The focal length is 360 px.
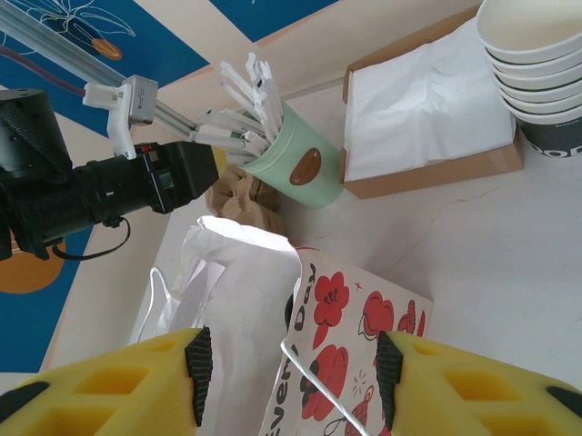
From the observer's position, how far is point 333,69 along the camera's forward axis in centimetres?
64.6

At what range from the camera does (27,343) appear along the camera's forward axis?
2.320 ft

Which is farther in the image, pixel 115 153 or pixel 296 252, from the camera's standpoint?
pixel 115 153

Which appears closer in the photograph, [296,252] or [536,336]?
[296,252]

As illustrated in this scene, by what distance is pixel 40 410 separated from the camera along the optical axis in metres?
0.056

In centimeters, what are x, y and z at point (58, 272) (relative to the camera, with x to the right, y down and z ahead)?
(-48.8, 11.6, 75.0)

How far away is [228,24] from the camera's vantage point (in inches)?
23.54

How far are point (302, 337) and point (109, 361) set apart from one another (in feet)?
0.547

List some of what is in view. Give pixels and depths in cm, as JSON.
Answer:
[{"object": "green cup", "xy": [277, 163], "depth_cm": 46.3}]

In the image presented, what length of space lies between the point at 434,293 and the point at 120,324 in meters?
0.739

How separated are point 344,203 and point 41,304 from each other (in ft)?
2.137

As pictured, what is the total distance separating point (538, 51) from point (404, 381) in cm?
26.4

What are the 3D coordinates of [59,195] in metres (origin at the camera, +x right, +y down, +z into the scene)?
(-0.193, -0.019, 0.297)

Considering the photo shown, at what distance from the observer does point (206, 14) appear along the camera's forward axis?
587mm

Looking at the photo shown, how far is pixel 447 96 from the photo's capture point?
432 mm

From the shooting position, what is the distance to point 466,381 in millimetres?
70

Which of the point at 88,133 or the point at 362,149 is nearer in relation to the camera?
the point at 362,149

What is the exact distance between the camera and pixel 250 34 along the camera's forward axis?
1.992ft
